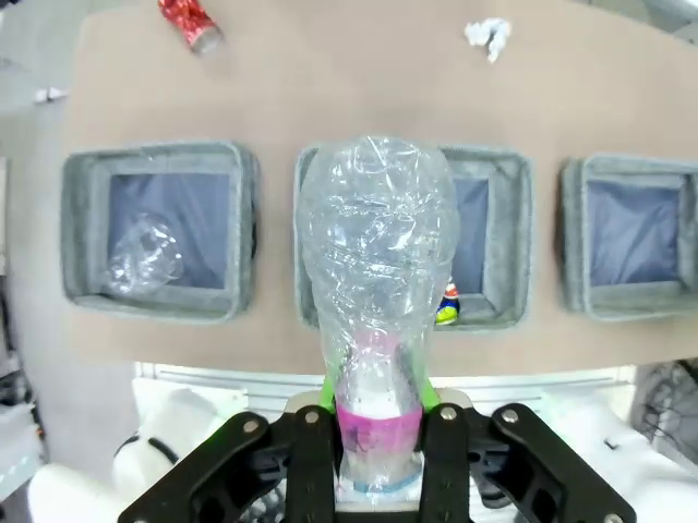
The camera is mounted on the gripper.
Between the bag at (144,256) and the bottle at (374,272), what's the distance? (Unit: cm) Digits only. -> 51.1
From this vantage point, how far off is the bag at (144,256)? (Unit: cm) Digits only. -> 51.5
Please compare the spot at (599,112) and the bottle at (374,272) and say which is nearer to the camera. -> bottle at (374,272)
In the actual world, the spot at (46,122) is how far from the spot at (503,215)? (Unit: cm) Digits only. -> 197.4
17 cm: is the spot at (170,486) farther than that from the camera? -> nope
